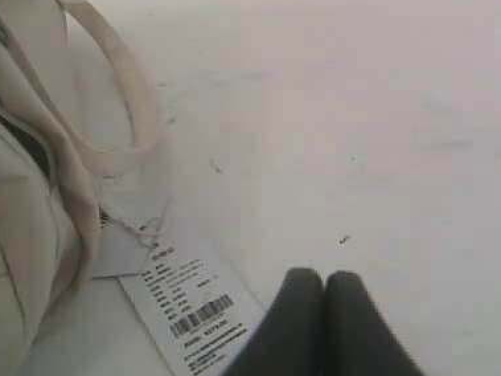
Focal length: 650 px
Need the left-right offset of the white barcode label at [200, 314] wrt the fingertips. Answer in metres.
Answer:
0.056 m to the left
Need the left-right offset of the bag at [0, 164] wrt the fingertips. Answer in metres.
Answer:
0.112 m to the left
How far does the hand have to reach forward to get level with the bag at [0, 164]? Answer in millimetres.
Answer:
114 mm
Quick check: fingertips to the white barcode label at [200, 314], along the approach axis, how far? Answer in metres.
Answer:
0.160 m
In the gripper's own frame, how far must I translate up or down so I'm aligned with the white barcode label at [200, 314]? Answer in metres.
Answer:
0.110 m down
